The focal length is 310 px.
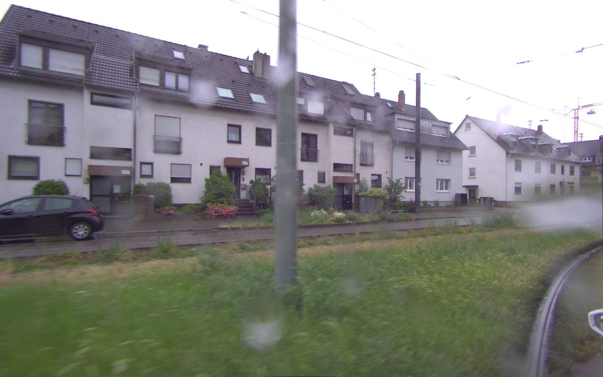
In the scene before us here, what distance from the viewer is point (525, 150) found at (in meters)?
38.9

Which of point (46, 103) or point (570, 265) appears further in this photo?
point (46, 103)

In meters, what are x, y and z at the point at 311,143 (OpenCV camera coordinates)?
(0.60, -3.55, 24.21)

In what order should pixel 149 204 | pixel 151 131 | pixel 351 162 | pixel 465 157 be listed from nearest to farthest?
pixel 149 204
pixel 151 131
pixel 351 162
pixel 465 157

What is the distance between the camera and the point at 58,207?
10.0 meters

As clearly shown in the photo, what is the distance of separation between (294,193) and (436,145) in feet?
101

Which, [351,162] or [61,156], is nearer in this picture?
[61,156]

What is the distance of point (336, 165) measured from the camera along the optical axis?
24881 mm

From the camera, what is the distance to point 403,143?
2890 centimetres

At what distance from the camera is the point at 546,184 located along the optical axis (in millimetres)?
42453

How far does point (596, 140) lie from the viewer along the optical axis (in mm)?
57049

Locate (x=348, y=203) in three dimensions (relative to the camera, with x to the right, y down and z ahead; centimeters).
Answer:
(365, 98, 2513)

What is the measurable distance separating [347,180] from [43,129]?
19.0 meters

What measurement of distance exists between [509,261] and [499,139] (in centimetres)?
3878

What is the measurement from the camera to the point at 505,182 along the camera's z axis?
37555 mm

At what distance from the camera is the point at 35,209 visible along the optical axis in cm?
975

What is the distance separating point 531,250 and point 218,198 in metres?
15.5

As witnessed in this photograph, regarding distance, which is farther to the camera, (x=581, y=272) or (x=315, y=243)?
(x=315, y=243)

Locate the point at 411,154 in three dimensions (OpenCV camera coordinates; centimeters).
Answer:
(1038, -339, 2978)

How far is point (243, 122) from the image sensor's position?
69.6 feet

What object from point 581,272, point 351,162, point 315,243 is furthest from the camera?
point 351,162

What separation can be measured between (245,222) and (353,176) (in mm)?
12401

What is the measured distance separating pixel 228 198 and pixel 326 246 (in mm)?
11683
